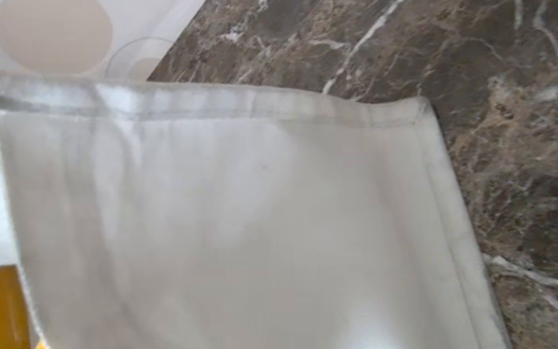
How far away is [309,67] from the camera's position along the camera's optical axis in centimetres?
36.3

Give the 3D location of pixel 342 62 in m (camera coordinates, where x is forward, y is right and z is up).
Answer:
(0.343, 0.045, 0.073)

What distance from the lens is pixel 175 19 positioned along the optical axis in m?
0.492

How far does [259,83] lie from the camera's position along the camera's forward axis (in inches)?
15.65

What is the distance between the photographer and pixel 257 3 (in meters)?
0.416

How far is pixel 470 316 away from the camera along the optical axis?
24.5 centimetres

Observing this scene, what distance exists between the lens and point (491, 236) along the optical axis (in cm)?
25.7

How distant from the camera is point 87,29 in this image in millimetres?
472

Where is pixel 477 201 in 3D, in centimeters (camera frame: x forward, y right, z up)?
(26.5, 10.8, -1.4)

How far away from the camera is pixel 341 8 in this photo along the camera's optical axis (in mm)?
353

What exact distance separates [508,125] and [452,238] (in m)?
0.064

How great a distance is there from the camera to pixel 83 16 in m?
0.460

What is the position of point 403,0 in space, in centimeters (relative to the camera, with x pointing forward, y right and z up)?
(31.8, 8.1, 10.6)

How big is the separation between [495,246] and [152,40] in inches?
15.38
